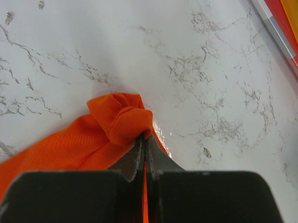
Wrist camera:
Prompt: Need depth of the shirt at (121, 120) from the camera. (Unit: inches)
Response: approx. 5.5 inches

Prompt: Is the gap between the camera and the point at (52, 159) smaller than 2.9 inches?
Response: no

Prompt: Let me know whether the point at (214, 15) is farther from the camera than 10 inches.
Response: no

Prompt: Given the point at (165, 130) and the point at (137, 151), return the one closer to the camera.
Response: the point at (137, 151)

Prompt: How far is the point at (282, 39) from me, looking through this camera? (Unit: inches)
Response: approx. 6.3 inches

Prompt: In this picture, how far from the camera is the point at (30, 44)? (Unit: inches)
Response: approx. 5.7 inches

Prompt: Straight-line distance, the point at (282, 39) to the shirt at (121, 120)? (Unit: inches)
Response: approx. 6.3 inches

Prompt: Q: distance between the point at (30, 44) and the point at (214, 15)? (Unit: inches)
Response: approx. 6.3 inches

